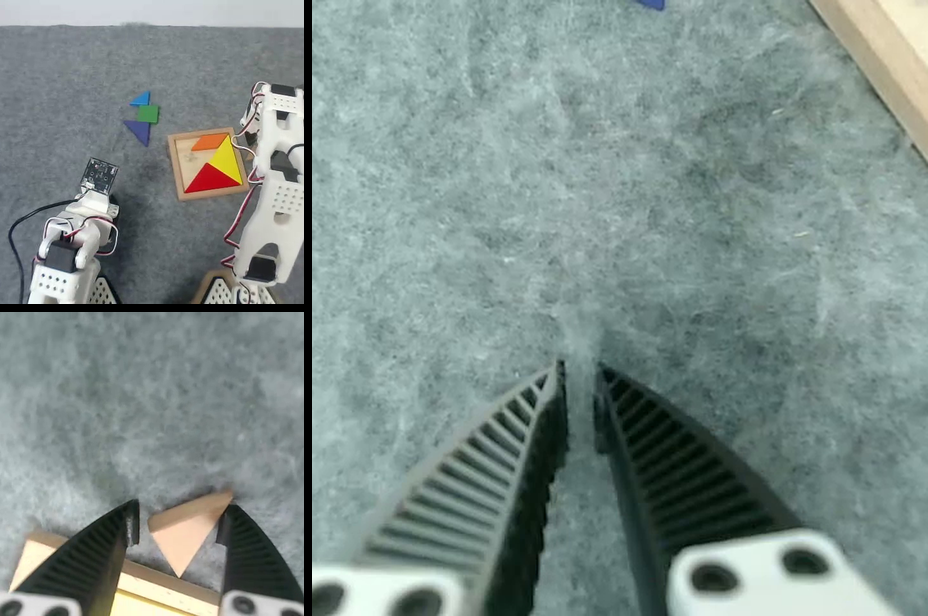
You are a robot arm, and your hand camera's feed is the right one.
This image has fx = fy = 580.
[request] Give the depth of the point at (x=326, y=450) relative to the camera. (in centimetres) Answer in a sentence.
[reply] The point at (x=326, y=450) sits about 15.2 cm away.
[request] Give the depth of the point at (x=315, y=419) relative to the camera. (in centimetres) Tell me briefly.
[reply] 15.4 cm or so.
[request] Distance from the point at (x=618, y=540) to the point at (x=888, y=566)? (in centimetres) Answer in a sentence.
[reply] It comes to 6.6 cm.
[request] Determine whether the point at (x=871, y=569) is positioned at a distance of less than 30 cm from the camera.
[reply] Yes.
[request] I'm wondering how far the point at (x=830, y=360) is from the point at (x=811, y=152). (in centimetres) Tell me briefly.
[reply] About 6.0 cm, straight-line.
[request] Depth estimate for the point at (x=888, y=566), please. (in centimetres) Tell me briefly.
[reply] About 14.1 cm from the camera.
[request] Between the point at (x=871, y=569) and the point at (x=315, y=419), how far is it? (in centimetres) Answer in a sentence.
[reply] The distance is about 14.7 cm.
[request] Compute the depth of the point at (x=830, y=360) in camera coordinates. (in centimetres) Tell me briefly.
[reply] 15.2 cm, roughly.
